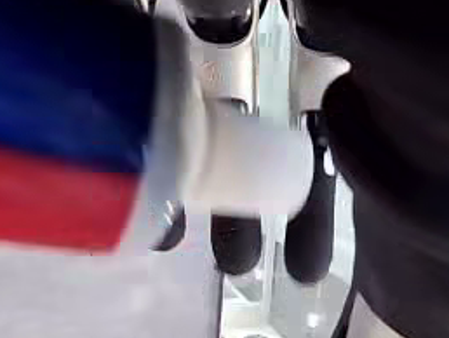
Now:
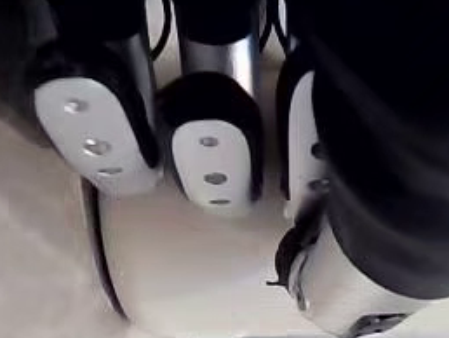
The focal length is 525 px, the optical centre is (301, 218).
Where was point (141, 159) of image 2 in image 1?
out of view
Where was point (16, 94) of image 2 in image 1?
out of view
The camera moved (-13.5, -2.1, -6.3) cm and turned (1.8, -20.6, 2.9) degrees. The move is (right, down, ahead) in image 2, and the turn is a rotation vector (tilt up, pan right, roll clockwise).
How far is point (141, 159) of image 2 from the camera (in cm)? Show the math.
In image 1: out of view, so can't triangulate
Depth by eye: about 11.0 cm
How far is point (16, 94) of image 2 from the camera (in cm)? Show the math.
In image 1: out of view, so can't triangulate
Depth by eye: about 10.4 cm
